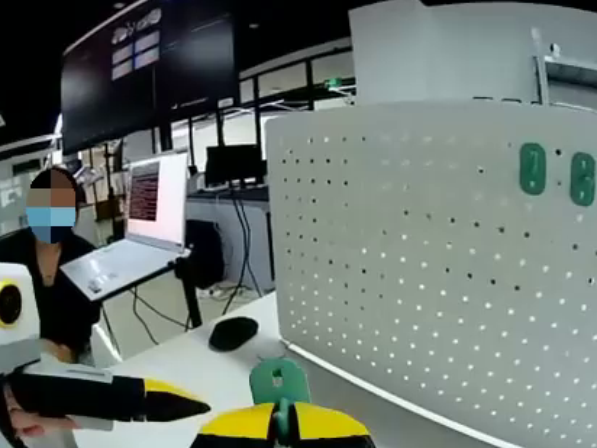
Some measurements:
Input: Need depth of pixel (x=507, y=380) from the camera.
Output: 24 cm
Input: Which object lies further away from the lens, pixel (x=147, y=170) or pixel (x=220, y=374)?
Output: pixel (x=147, y=170)
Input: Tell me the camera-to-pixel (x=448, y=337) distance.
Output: 29 cm
